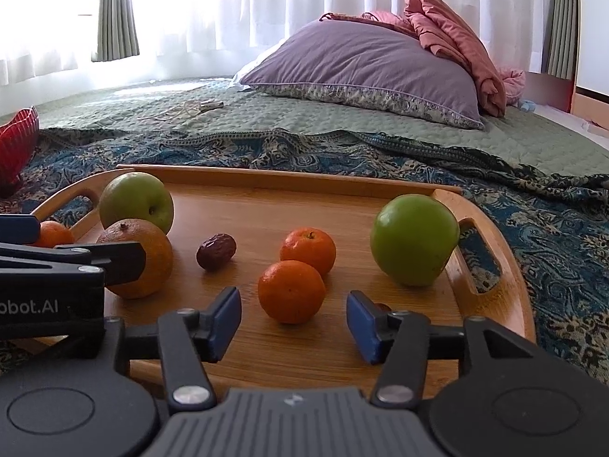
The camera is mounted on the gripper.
Do you know how wide the small orange citrus at (289, 289) is, in inches? Number only.
Answer:
1.5
What depth would a depth sensor at the camera report for the small orange citrus at (289, 289), in inches? Number only.
Answer:
7.2
Say which is nearer to the lens: the green apple at (415, 234) or the patterned blanket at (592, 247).
Answer:
green apple
